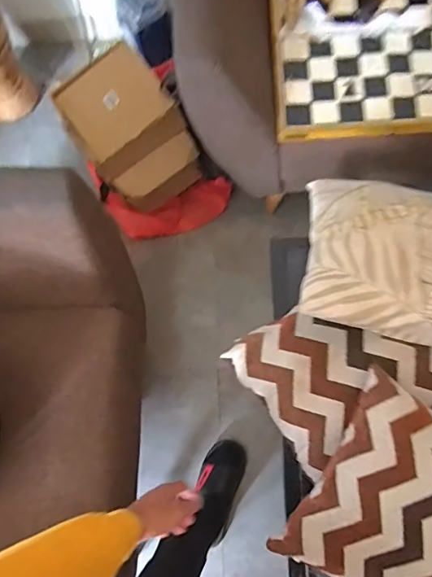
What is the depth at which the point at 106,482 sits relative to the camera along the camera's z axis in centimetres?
87.6

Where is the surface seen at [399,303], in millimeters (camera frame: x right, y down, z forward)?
(244, 21, 609)

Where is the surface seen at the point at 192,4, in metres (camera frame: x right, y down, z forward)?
(-0.036, -0.490, 0.900)

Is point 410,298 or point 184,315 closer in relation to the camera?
point 410,298

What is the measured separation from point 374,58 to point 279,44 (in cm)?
21.2

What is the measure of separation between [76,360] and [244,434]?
560mm

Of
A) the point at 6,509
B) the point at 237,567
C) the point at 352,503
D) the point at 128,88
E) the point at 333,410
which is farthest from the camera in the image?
the point at 128,88

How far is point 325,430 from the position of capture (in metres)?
0.67

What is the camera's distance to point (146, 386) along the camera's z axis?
136.7 centimetres

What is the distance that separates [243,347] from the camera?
744 millimetres

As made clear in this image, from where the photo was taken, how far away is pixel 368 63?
1.07m

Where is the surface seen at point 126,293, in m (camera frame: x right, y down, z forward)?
(-0.188, 0.017, 1.042)

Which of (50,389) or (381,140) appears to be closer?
(50,389)

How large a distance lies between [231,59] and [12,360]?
28.18 inches

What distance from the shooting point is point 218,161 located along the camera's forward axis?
1.16 m

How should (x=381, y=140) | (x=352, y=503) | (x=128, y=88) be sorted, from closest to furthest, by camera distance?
1. (x=352, y=503)
2. (x=381, y=140)
3. (x=128, y=88)

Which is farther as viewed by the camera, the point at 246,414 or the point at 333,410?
the point at 246,414

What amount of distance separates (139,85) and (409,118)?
69.5 centimetres

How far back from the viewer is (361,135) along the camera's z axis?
1050mm

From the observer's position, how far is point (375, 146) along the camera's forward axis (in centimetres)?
107.3

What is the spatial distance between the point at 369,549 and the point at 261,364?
0.30m

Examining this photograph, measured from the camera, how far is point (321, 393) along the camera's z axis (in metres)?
0.68

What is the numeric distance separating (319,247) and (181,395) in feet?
2.60
